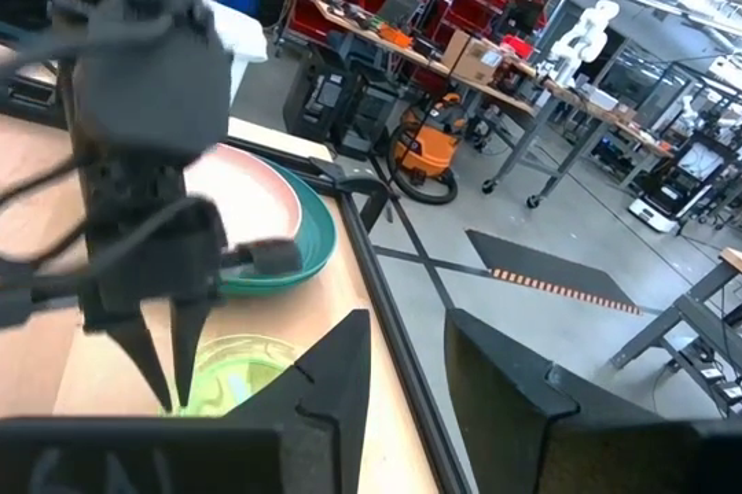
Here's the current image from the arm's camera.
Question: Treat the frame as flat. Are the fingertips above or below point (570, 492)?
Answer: In the frame, the fingertips are above point (570, 492).

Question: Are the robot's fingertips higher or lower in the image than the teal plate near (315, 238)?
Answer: The robot's fingertips are lower in the image.

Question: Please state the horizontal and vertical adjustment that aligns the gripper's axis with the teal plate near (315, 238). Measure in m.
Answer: Go 0.068 m left and 0.120 m down.

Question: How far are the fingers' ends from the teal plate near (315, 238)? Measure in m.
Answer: Estimated at 0.437 m.

